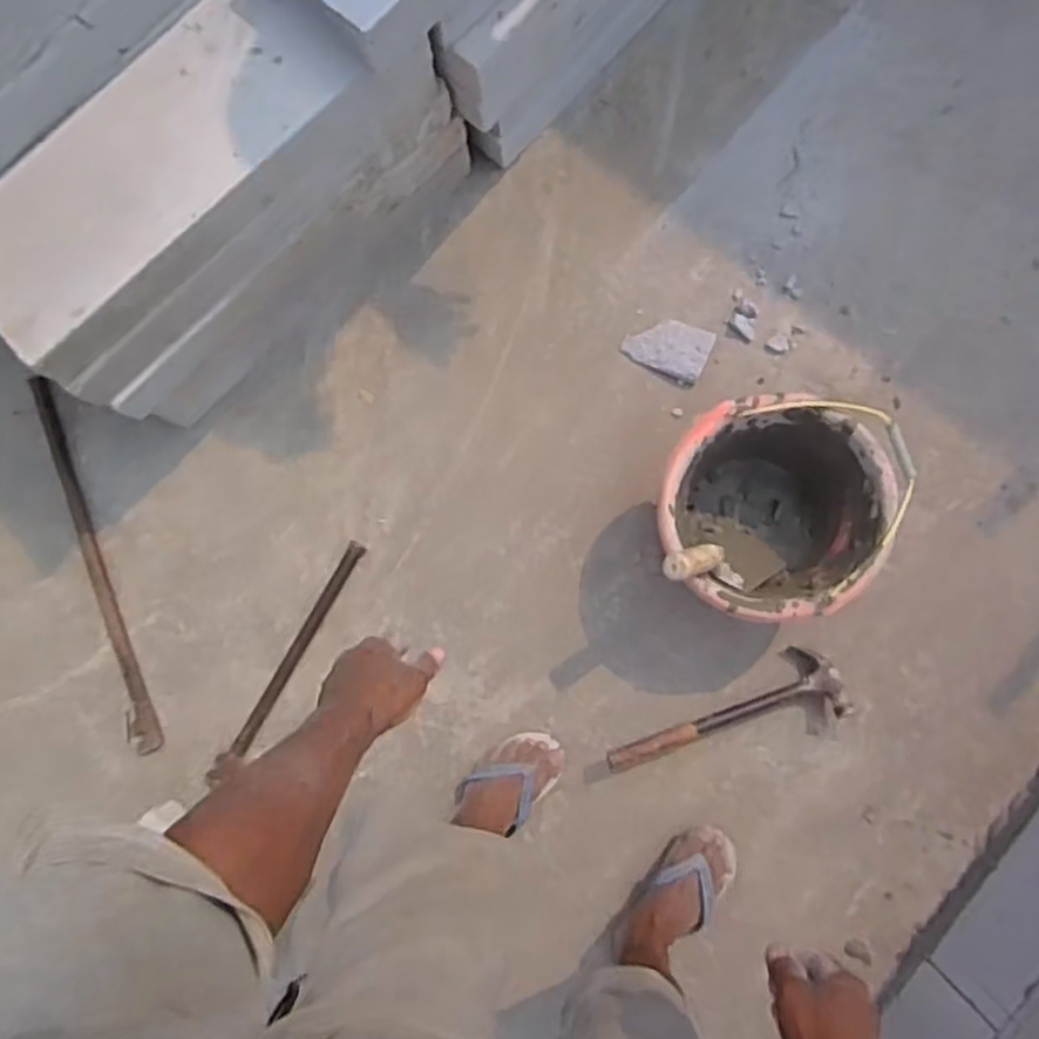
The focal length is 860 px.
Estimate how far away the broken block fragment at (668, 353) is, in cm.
129.0
